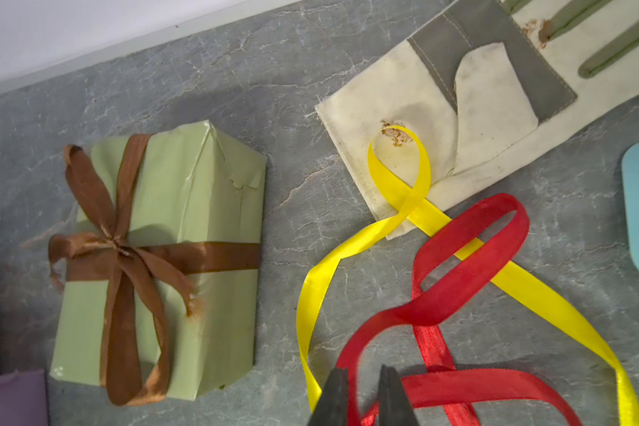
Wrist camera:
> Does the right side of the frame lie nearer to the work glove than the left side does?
yes
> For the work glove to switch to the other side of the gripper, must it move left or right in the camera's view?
left
